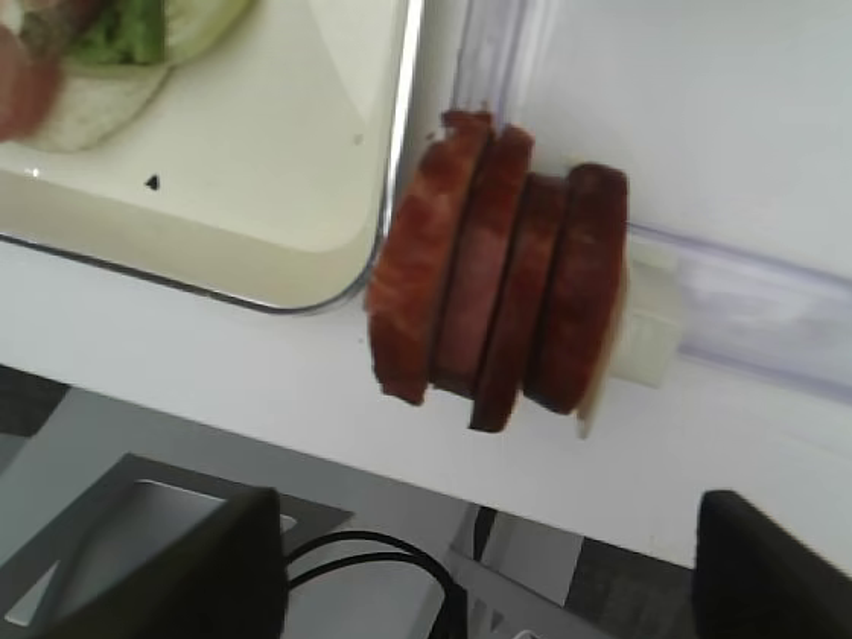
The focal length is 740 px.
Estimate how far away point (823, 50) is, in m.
0.18
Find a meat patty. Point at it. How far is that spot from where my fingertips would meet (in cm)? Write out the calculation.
Where the fingertips would meet: pixel (489, 547), depth ≈ 11.9 cm
Meat patty: pixel (403, 300), depth ≈ 14.0 cm
Forward = object depth - fingertip depth = 14.0 - 11.9 = 2.1 cm
Right of the fingertips ≈ -1.6 cm
Down from the fingertips ≈ -4.1 cm
Straight-line distance = √(forward² + right² + down²) = √(2.1² + (-1.6)² + (-4.1)²) = 4.9 cm
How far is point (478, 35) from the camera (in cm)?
19.1
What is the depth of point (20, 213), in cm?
21.1
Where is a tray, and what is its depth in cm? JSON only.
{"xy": [268, 140], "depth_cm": 20.8}
